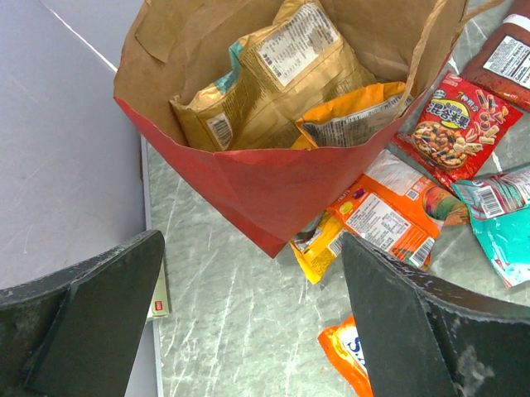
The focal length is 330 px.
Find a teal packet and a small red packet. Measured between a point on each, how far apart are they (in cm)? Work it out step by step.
Teal packet: pixel (498, 198), depth: about 37.6 cm
Small red packet: pixel (464, 120), depth: about 41.0 cm
Gap in the image plane: about 10.2 cm
Depth gap = 41.0 - 37.6 = 3.4 cm
Total distance = sqrt(gap in the image plane^2 + depth gap^2) = sqrt(10.2^2 + 3.4^2) = 10.8 cm
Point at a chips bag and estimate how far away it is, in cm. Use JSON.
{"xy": [295, 64], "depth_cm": 39.9}
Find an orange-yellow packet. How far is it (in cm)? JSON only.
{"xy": [339, 341], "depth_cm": 38.6}
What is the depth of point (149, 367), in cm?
47.5
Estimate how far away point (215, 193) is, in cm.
29.7
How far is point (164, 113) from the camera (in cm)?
34.0
